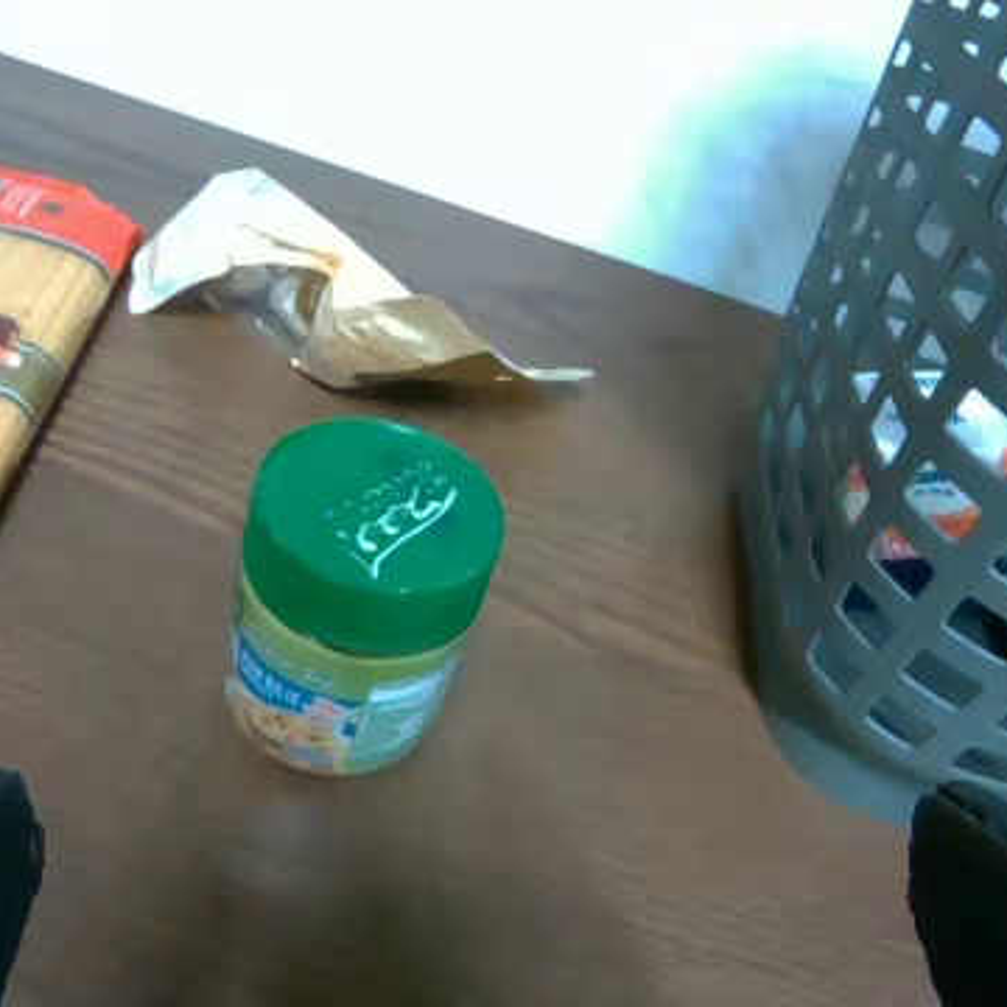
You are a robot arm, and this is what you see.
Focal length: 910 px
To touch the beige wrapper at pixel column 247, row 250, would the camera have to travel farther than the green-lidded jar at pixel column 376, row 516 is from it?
yes
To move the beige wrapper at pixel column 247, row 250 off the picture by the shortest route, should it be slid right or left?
left
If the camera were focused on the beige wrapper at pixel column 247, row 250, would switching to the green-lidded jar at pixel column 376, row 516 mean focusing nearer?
yes
